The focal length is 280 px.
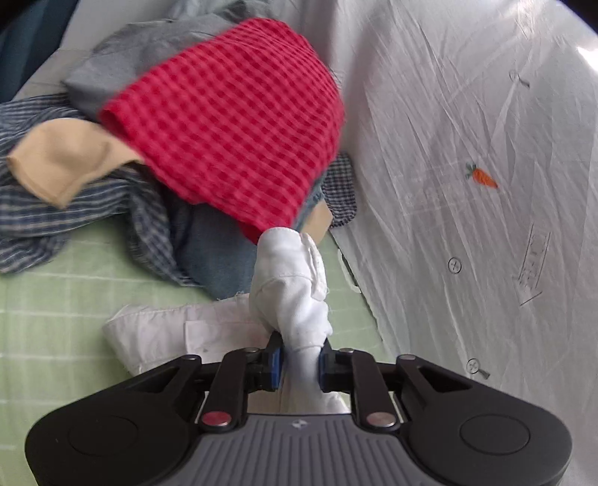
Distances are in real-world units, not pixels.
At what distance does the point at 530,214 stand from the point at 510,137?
15.4cm

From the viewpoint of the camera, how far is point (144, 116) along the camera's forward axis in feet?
0.595

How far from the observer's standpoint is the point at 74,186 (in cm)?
15.5

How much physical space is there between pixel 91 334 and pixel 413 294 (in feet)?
1.667

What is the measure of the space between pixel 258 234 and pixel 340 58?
39.9 cm

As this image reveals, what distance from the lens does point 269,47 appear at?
0.254 meters

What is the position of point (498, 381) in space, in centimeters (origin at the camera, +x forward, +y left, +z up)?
(37.2, -35.5, -19.3)

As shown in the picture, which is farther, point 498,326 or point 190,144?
point 498,326

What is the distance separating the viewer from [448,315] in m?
0.453

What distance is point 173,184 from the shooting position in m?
0.217

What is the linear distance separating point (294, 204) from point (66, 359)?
257mm

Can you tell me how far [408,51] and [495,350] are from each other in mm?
567

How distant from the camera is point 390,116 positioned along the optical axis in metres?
0.446

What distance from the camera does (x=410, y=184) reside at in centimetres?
48.6

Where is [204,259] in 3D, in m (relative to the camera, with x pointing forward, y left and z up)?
(0.272, 0.095, 0.013)

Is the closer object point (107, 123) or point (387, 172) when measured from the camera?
point (107, 123)

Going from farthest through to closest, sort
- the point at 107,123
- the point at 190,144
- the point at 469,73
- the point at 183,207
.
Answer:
1. the point at 469,73
2. the point at 183,207
3. the point at 190,144
4. the point at 107,123

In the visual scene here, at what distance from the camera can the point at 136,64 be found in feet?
0.746

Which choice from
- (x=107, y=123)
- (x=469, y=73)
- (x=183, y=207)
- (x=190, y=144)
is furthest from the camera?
(x=469, y=73)

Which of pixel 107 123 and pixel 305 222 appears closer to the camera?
pixel 107 123

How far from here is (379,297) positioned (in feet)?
1.759

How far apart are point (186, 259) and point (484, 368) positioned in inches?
19.56

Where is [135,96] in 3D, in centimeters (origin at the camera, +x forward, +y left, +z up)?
(16.5, 13.2, 14.3)
